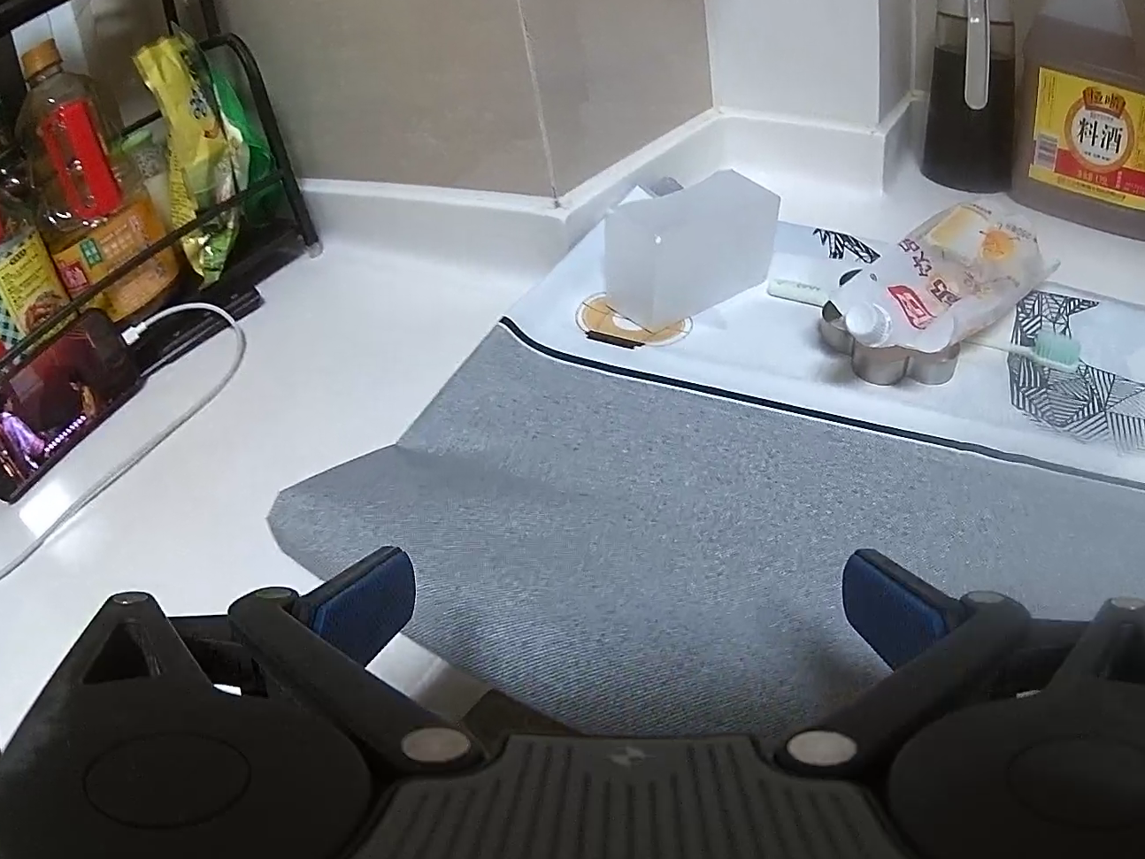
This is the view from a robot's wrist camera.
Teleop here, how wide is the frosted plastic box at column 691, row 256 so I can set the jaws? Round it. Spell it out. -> Three inches
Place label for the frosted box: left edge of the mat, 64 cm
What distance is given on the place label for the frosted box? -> The label gives 64 cm.
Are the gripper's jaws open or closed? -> Open
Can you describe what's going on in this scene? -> A gripper with two blue-padded fingers reaches over a white counter partly covered by a grey and white mat. On the mat are a frosted box, a toothbrush, a metal flower-shaped item and a crumpled pouch with a white cap. Bottles stand in the back corner, and a black rack on the left holds more bottles and packets.
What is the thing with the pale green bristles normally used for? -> Brushing teeth
